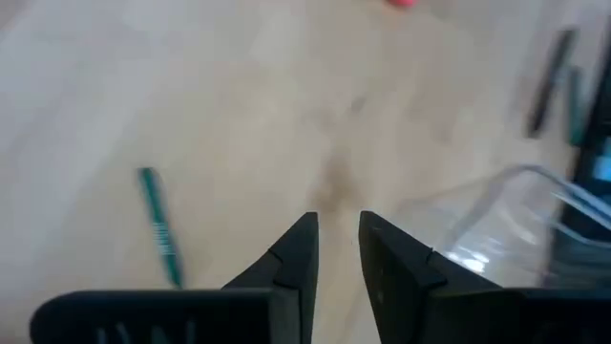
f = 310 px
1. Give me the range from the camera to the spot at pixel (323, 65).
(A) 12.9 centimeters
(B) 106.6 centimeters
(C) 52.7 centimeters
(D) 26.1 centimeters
D
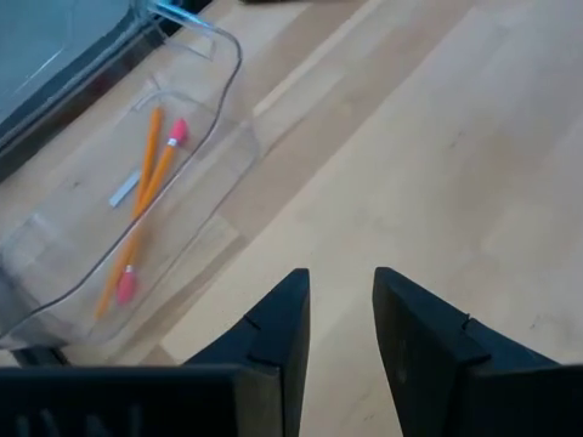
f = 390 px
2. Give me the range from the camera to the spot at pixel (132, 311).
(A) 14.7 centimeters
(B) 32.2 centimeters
B
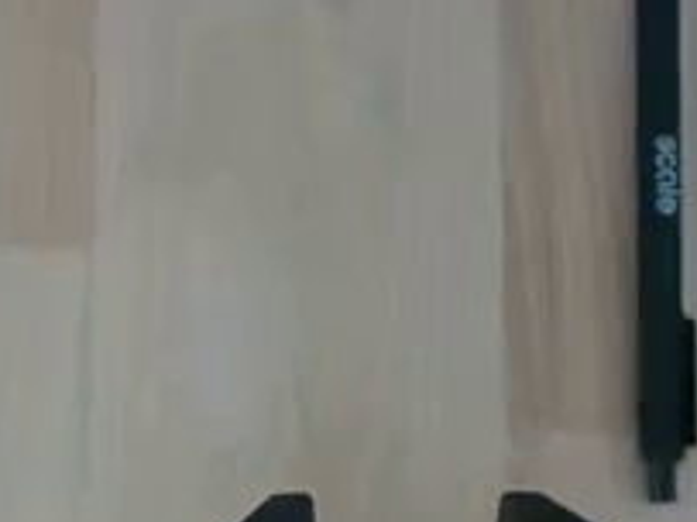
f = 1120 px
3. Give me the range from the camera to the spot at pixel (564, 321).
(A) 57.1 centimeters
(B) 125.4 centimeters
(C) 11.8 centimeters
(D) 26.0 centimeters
D
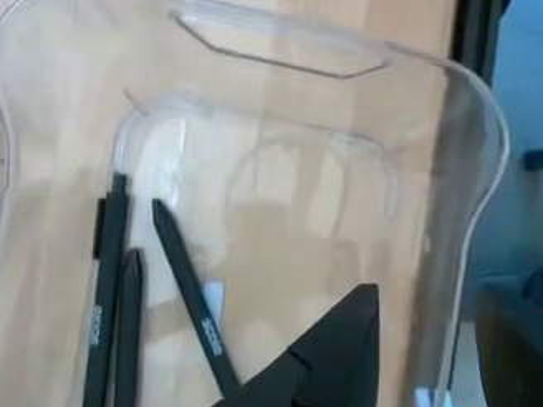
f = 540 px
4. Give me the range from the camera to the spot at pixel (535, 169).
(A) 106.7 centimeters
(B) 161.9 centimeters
A
